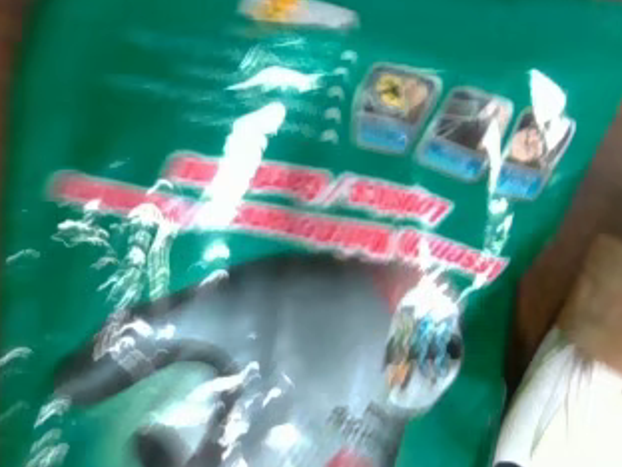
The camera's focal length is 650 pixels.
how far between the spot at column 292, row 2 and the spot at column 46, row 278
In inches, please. 3 inches.
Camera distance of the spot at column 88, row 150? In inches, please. 6 inches.
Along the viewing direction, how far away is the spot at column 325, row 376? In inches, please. 6 inches.
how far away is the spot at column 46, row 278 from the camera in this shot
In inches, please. 6 inches.
